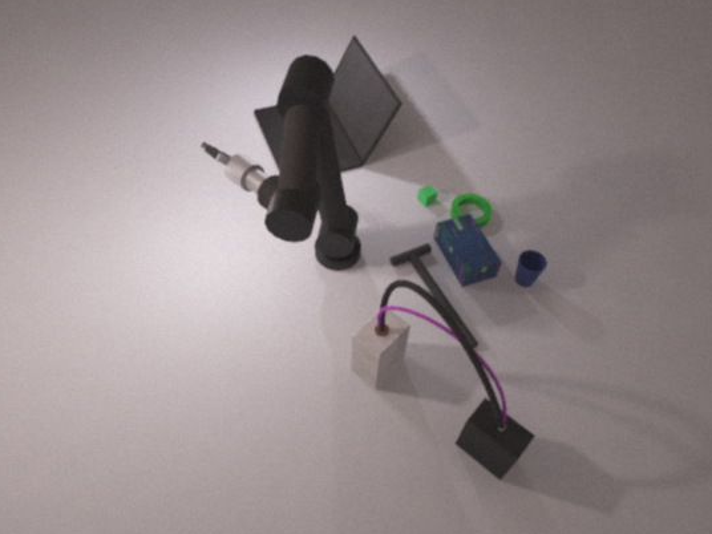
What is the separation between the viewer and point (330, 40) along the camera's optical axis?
2004 mm

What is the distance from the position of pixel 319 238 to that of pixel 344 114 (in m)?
0.560

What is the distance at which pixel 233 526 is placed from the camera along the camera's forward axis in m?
0.999

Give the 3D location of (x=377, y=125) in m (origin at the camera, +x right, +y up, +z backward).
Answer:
(0.063, 0.401, -1.538)

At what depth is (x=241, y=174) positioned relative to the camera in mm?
1070

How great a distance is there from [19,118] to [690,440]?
2.009 meters

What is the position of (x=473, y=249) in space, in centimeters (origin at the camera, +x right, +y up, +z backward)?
(29.4, 4.5, -134.0)

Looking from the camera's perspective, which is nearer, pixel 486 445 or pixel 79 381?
pixel 486 445

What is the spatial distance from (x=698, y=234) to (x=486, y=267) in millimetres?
657

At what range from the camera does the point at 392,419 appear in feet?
3.717

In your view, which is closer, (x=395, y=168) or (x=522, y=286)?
(x=522, y=286)

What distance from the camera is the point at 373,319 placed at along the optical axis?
110.3cm

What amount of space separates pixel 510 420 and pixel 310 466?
0.406m

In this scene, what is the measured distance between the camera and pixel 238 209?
148.6 centimetres

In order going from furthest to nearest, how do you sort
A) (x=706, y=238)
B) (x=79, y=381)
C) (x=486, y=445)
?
(x=706, y=238)
(x=79, y=381)
(x=486, y=445)

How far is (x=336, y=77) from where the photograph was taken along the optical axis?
5.649 ft

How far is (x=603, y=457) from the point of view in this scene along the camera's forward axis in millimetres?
1092
